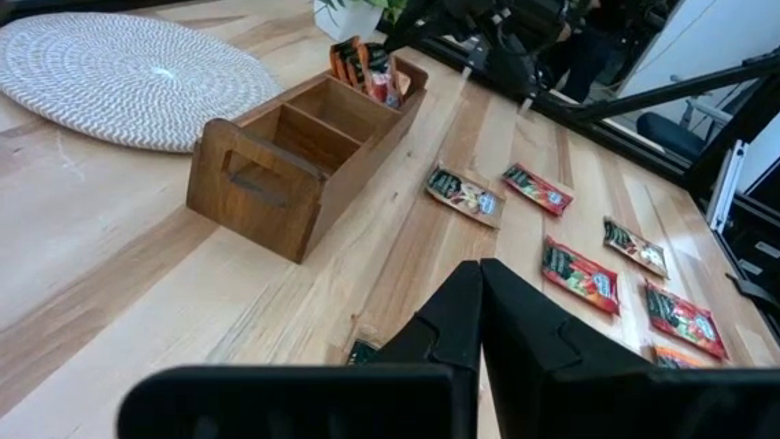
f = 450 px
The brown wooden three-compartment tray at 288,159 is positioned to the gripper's left.
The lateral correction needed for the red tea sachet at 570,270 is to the right.
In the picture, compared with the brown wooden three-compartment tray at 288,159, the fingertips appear lower.
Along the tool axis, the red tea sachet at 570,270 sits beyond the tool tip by 24.9 cm.
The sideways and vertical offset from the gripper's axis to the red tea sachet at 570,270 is 10.2 cm to the right and 13.1 cm down.
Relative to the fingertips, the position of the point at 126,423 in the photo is lower.
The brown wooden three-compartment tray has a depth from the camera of 23.8 cm.
